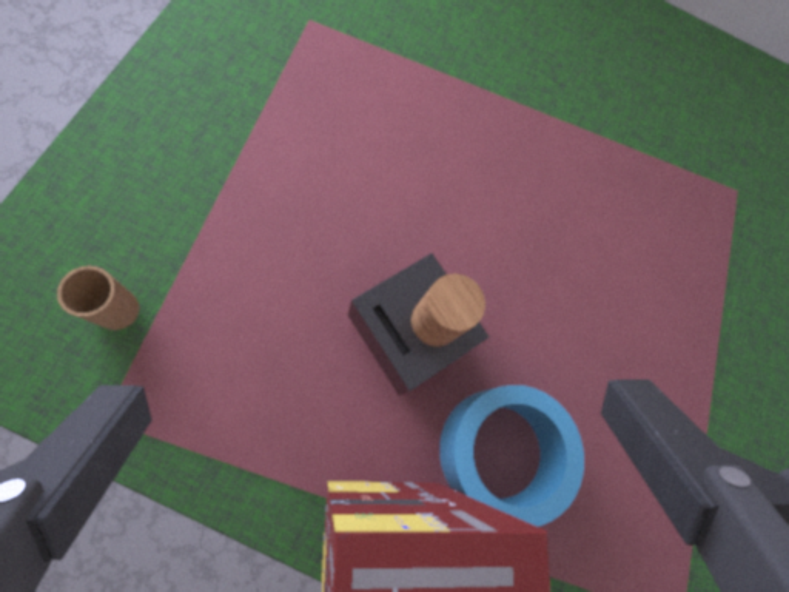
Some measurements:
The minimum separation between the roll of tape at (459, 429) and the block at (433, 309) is 3.4 centimeters.
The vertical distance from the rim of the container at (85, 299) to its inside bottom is 5.0 centimeters.
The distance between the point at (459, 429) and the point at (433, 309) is 10.9 centimeters.
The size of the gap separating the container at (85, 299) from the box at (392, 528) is 20.8 centimeters.
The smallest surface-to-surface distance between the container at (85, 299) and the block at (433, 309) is 17.3 centimeters.
